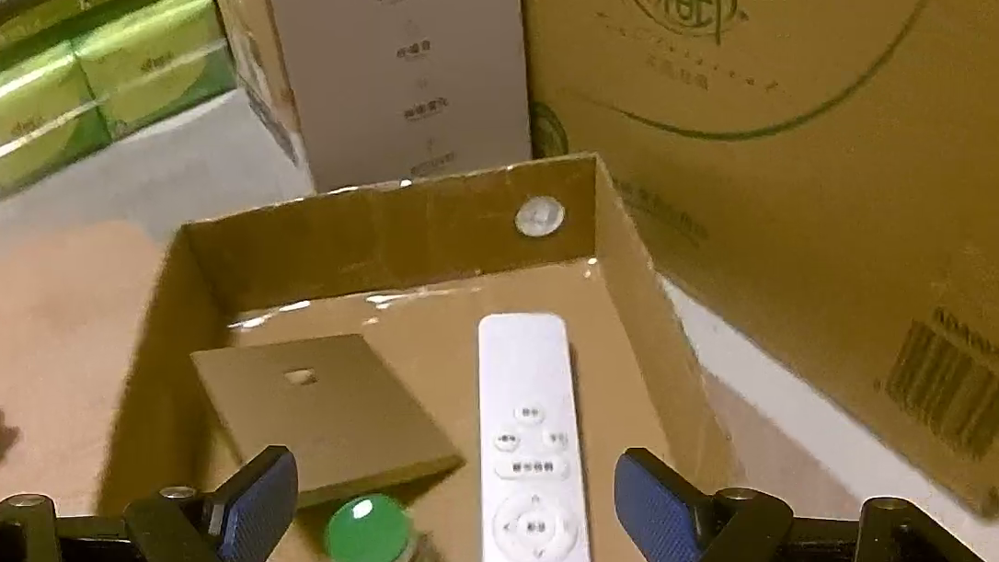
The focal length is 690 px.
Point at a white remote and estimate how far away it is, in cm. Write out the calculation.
Position in the image: (531, 458)
Endpoints: (480, 460), (582, 455)
Apparent span = √((582 - 480)² + (460 - 455)²) = 102 px
Real span ≈ 3.9 cm
Depth = focal length · real span / apparent span = 690 · 3.9 / 102 = 26.4 cm
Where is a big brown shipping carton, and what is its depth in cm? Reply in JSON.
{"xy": [828, 45], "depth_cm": 19.9}
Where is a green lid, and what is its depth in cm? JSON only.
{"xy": [370, 533], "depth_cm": 22.7}
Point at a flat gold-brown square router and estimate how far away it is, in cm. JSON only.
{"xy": [321, 413], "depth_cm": 27.4}
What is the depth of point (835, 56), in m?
0.199
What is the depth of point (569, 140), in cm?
37.0
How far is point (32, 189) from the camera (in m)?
0.524
